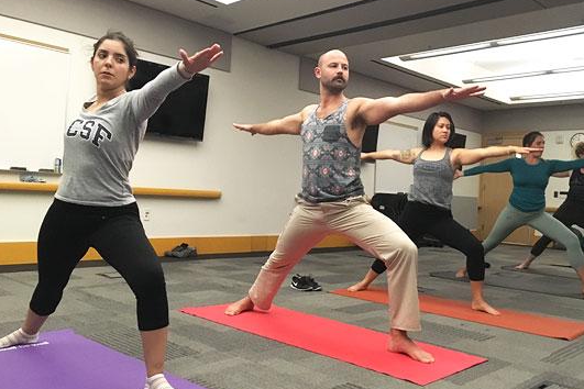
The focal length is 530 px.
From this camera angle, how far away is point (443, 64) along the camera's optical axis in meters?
8.33

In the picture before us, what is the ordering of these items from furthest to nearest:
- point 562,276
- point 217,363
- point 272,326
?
point 562,276, point 272,326, point 217,363

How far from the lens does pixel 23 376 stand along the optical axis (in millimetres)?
2089

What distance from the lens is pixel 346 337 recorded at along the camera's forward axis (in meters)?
2.98

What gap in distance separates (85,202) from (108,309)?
1.66 m

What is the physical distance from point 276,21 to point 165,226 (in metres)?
2.59

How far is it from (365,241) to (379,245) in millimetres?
99

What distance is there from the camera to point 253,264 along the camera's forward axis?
5.97 m

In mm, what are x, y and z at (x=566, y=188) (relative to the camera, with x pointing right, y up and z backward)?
(5227, 116, -10040)

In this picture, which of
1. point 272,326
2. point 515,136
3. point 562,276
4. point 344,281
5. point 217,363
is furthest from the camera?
point 515,136

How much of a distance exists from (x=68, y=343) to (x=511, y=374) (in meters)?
2.13

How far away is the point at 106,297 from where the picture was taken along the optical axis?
12.5 feet

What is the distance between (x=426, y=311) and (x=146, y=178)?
10.9 feet

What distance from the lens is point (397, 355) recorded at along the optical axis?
2658mm

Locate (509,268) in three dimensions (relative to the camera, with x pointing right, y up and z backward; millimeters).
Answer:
(2714, -924, -6595)

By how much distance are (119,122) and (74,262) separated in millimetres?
620

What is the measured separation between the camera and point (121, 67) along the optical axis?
207 cm

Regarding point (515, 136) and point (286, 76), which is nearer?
point (286, 76)

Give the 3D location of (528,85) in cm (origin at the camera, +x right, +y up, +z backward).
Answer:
(432, 200, -961)

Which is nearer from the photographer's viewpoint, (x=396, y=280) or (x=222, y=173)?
(x=396, y=280)

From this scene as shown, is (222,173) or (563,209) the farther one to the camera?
(222,173)

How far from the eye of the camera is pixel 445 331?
3.29m

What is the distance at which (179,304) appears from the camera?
3691mm
